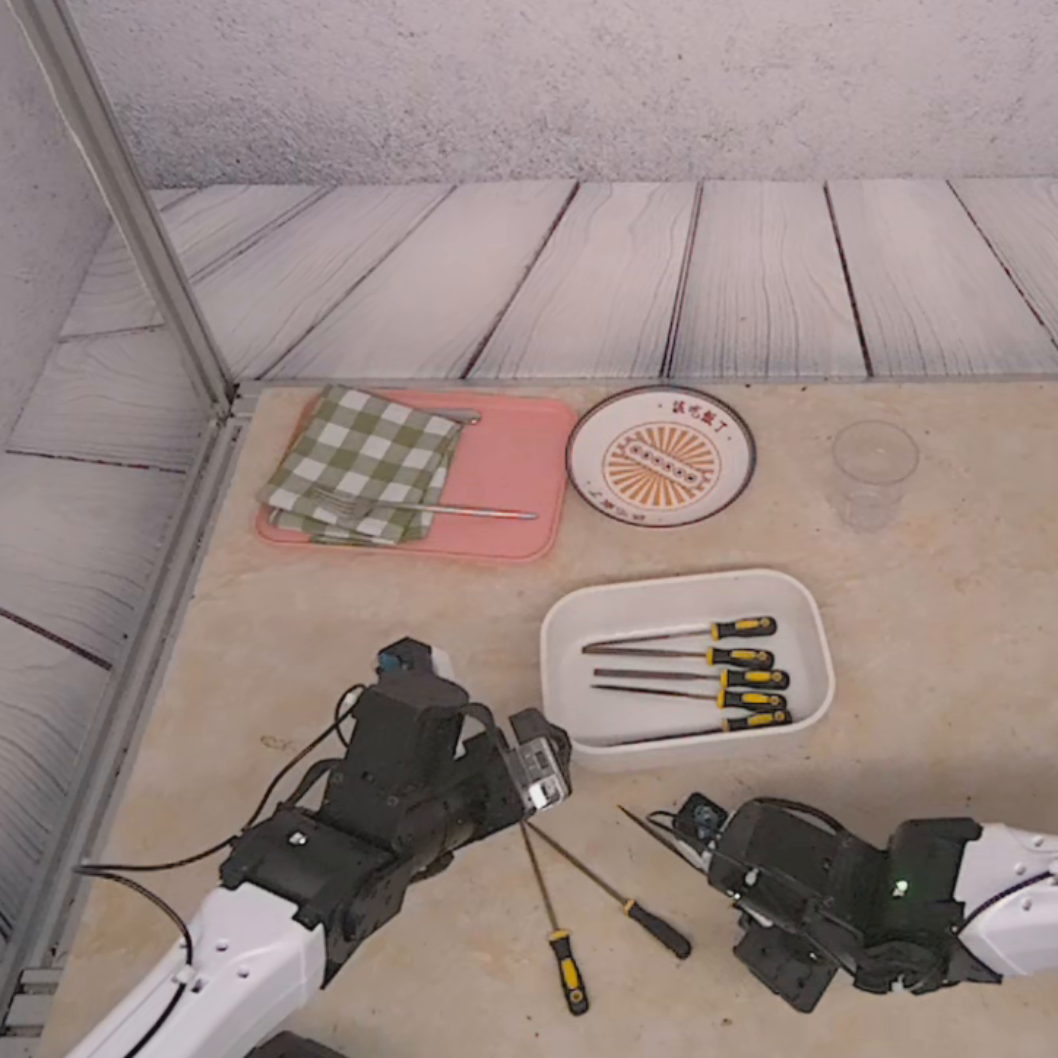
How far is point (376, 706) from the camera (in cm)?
63.6
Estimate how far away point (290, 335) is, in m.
1.226
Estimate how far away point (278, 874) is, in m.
0.579
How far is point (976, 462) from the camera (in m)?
1.172
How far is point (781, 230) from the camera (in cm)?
112.2
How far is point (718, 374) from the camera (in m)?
1.271
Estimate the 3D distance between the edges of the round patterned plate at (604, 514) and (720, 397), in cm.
18.7
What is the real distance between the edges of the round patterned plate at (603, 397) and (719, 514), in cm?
19.0
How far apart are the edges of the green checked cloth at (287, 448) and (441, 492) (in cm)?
17.5
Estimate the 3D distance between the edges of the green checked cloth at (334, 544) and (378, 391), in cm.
18.5
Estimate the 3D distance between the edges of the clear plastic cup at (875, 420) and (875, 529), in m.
0.110
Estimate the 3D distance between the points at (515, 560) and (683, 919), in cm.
37.9
